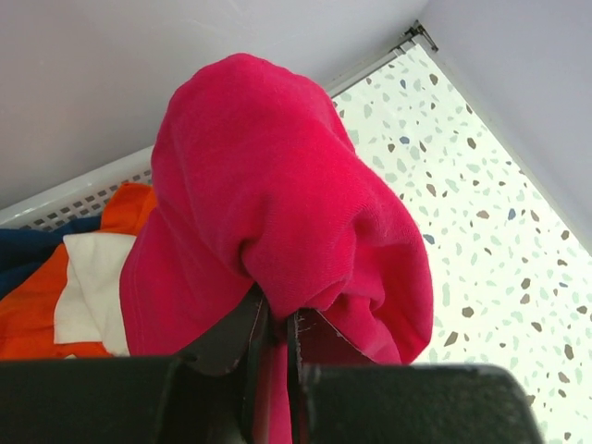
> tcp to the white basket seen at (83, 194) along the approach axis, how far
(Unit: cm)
13.7 cm
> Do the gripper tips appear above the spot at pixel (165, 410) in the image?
yes
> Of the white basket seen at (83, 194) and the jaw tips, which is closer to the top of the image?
the white basket seen at (83, 194)
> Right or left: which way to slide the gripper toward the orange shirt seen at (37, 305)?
left
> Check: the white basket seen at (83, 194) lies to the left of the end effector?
yes
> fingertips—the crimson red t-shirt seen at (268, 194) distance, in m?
0.051 m
